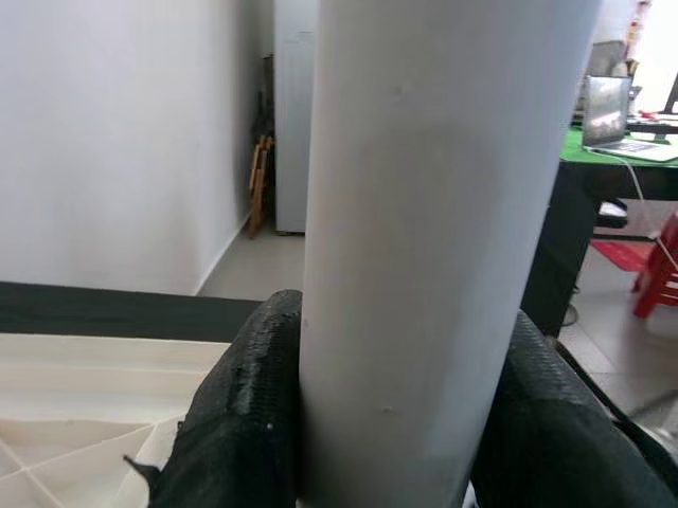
Range to the spot at pixel 346,431?
6.2 centimetres
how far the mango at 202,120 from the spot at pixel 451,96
no mango in view
Locate a leg with one point.
425,233
What distance is the spot at pixel 245,334 from the camera at?
7.3 centimetres
